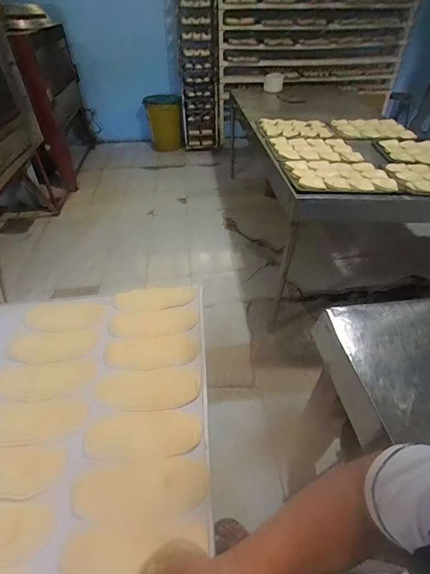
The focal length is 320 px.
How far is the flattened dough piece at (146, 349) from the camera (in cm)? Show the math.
Edge pixels: (104, 356), (198, 348)
Real span ≈ 23.0 cm
Span in pixels = √((198 − 104)² + (356 − 348)²) = 94 px
Distance = focal length × real span / span in pixels = 320 × 23.0 / 94 = 78.3 cm
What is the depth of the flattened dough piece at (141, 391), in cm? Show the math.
Edge pixels: (95, 394), (200, 386)
Real span ≈ 23.2 cm
Span in pixels = √((200 − 95)² + (394 − 386)²) = 105 px
Distance = focal length × real span / span in pixels = 320 × 23.2 / 105 = 70.7 cm
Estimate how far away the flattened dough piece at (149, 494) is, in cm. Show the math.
Edge pixels: (72, 499), (209, 482)
Real span ≈ 24.8 cm
Span in pixels = √((209 − 72)² + (499 − 482)²) = 138 px
Distance = focal length × real span / span in pixels = 320 × 24.8 / 138 = 57.5 cm
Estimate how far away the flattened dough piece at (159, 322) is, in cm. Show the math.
Edge pixels: (108, 327), (198, 320)
Real span ≈ 23.7 cm
Span in pixels = √((198 − 108)² + (327 − 320)²) = 90 px
Distance = focal length × real span / span in pixels = 320 × 23.7 / 90 = 84.3 cm
